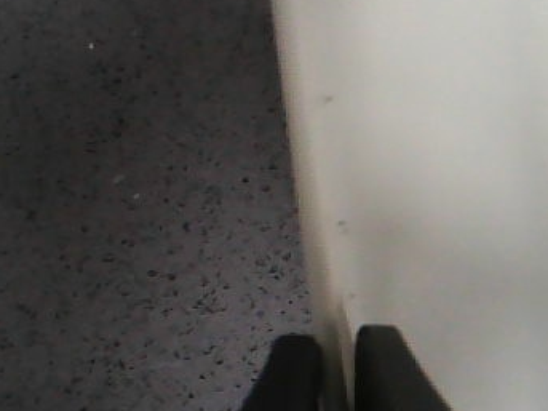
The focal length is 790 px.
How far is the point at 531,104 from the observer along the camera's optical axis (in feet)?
0.447

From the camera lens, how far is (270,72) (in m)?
0.289

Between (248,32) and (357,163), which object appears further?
(248,32)

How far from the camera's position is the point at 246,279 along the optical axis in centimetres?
27.4

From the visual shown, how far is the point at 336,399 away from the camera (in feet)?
0.373

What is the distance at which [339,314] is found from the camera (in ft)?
0.440

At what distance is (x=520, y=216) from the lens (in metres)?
0.134

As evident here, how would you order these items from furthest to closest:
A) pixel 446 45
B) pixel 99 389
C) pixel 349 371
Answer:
pixel 99 389
pixel 446 45
pixel 349 371

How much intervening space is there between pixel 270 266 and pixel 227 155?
0.042 m

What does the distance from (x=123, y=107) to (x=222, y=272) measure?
68 mm

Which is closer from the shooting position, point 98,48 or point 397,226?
point 397,226

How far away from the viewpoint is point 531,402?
13.1 centimetres

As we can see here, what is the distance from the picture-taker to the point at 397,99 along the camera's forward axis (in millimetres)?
139

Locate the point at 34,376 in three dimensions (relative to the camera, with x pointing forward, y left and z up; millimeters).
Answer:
(264, 77, -55)

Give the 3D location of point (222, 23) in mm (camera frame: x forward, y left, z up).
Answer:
(292, 19, 67)

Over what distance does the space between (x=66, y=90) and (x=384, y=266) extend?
18.1cm

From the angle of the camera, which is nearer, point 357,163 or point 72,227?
point 357,163

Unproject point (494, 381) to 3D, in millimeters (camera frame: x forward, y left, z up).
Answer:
(131, -37, -30)

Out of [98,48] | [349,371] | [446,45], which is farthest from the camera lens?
[98,48]

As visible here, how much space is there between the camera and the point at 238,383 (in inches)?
10.53

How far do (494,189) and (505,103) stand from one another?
0.62 inches

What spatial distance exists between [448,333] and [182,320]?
0.151m
